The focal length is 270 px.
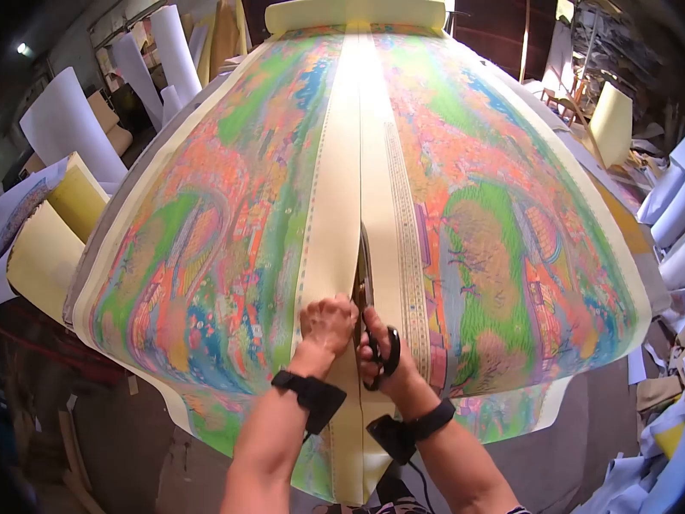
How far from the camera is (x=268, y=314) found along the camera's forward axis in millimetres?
396

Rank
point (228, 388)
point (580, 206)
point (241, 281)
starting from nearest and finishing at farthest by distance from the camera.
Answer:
point (228, 388) → point (241, 281) → point (580, 206)

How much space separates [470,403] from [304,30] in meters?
2.620

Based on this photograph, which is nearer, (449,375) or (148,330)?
(449,375)

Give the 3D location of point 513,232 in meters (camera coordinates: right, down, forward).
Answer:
(0.344, -0.052, 0.451)

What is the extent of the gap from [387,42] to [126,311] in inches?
75.52

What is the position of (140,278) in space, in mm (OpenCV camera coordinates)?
(-450, 44, 460)

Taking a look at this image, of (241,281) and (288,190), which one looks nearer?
(241,281)

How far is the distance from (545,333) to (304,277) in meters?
0.417

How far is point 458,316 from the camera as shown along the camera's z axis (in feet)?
1.205

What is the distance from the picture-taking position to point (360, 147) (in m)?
0.593

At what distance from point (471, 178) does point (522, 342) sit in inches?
14.96

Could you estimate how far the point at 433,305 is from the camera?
382 mm

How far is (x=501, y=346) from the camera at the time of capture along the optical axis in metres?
0.331

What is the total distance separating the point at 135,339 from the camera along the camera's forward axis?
37.9 centimetres

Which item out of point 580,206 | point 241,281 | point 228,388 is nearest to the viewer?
point 228,388

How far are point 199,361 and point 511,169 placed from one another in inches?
31.95

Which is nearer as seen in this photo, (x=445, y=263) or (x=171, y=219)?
(x=445, y=263)

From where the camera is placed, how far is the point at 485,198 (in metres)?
0.503

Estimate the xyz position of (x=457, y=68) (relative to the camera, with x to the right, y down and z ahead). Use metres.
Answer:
(0.597, -1.006, 1.039)

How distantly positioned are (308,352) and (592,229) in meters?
0.714

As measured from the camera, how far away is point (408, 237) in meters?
0.442

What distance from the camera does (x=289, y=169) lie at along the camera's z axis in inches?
22.86
